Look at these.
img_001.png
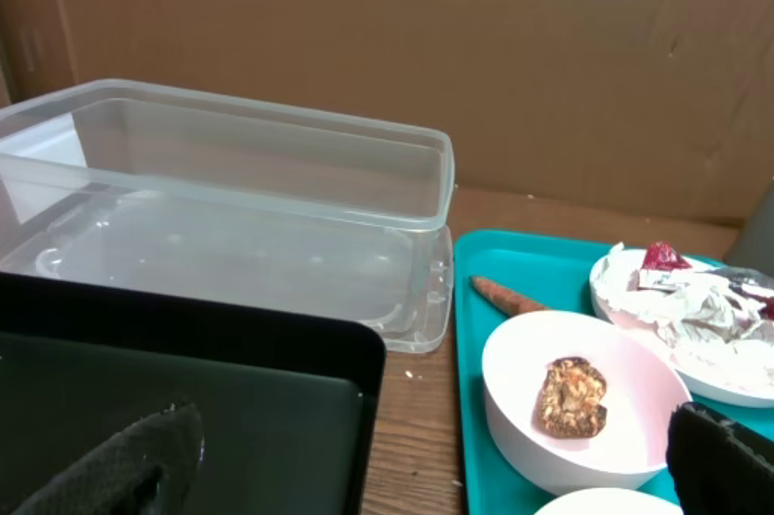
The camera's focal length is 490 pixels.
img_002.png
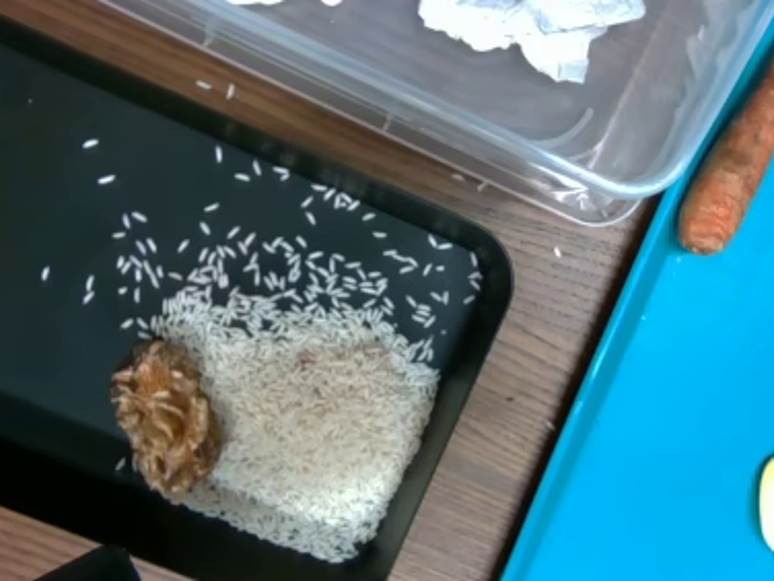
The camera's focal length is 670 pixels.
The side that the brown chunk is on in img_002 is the left.
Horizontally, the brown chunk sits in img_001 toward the right.
